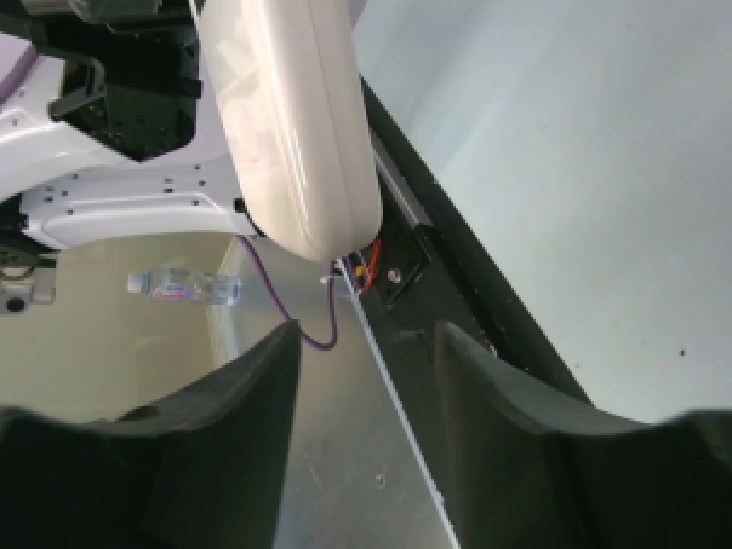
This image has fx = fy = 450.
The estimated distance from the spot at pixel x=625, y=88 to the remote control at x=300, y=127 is 11.5 inches.
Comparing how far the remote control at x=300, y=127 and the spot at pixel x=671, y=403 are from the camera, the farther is the spot at pixel x=671, y=403.
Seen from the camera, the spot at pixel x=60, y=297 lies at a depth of 32.5 inches.
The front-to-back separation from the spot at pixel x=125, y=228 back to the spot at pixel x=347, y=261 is 5.5 inches.
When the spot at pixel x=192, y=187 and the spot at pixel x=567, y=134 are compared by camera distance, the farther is the spot at pixel x=192, y=187.
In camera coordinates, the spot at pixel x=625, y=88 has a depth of 11.2 inches.
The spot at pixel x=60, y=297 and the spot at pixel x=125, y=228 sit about 22.4 inches from each other.
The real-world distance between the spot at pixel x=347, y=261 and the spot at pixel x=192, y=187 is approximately 7.9 inches.
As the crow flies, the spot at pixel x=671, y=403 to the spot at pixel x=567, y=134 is 7.4 inches.
